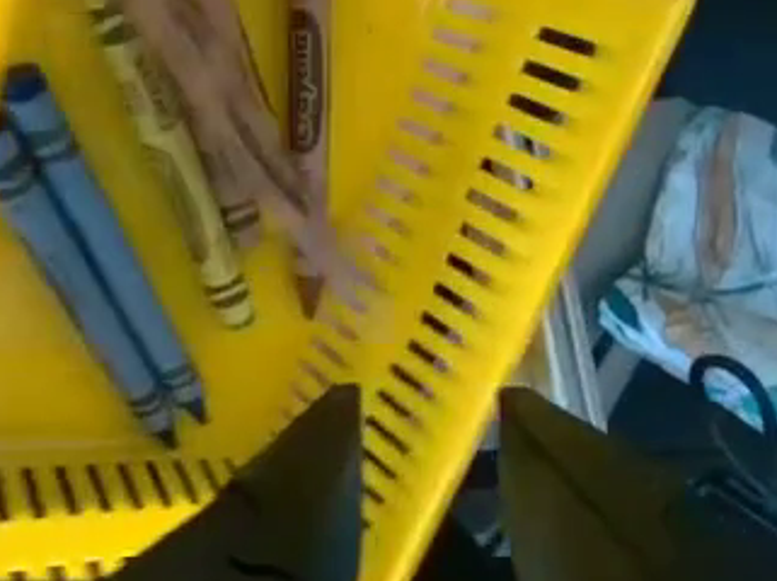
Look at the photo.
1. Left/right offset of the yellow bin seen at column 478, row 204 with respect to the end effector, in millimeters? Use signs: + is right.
13
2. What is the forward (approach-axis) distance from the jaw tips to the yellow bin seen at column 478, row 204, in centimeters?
6.1
